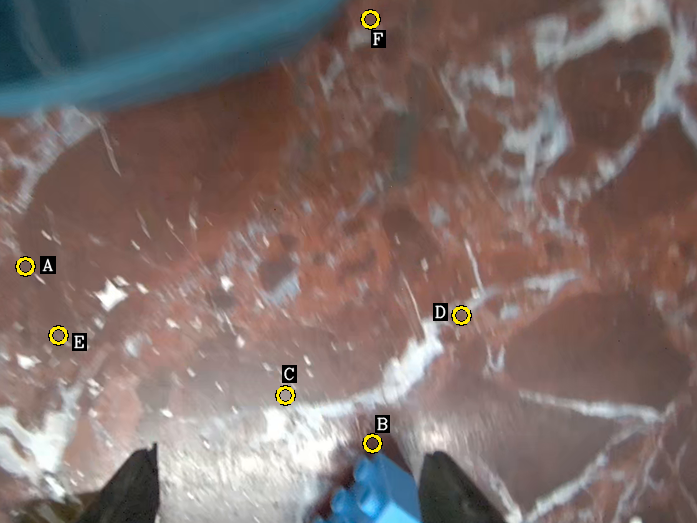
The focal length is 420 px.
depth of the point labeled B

7.6 inches

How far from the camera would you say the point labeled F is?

6.6 inches

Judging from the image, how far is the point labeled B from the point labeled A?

6.7 inches

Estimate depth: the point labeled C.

7.3 inches

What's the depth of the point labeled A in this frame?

6.6 inches

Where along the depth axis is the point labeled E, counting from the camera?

6.8 inches

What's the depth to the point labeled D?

7.4 inches

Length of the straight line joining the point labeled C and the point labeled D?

3.2 inches

